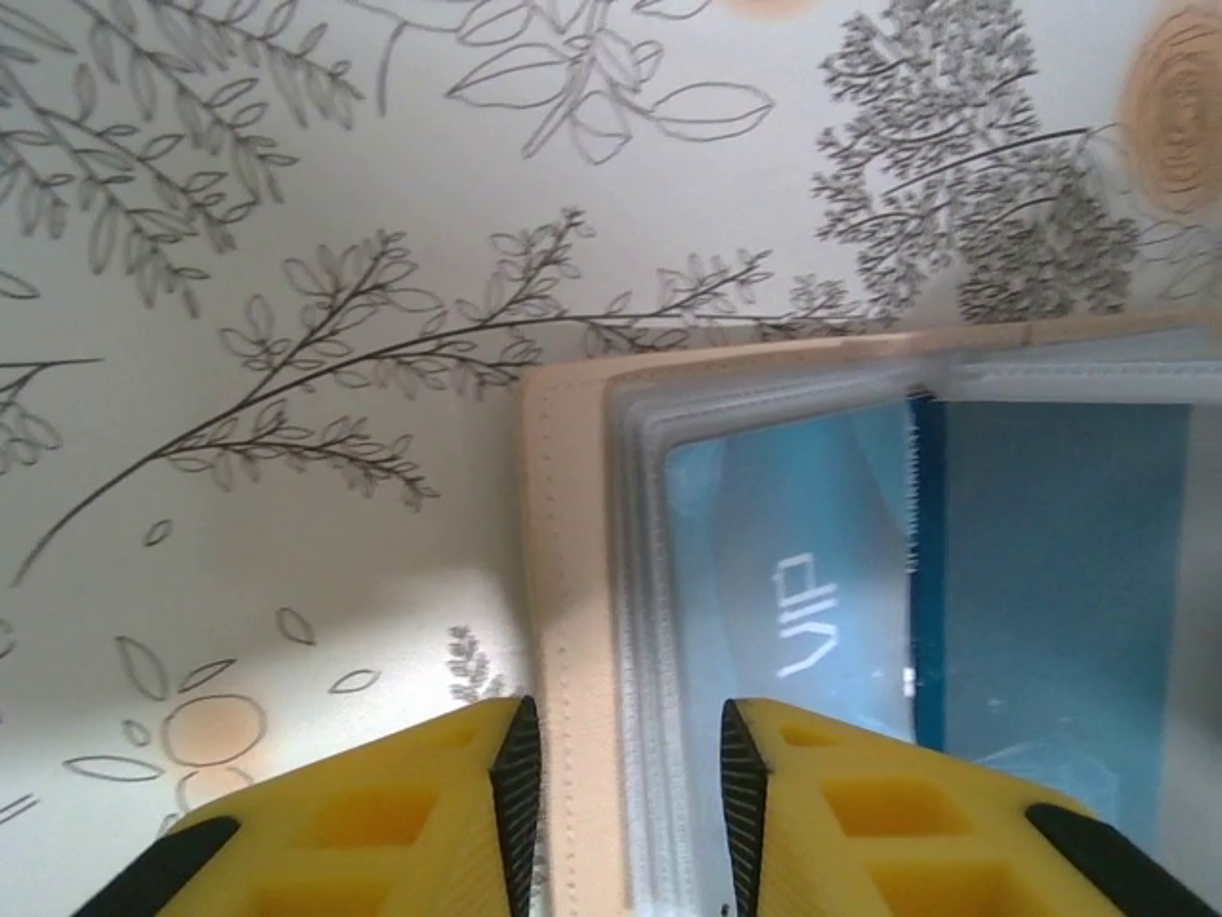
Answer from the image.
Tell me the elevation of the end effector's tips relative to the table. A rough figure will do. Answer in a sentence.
I'd estimate 0.03 m.
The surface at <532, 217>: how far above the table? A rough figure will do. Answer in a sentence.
It's 0.00 m up.
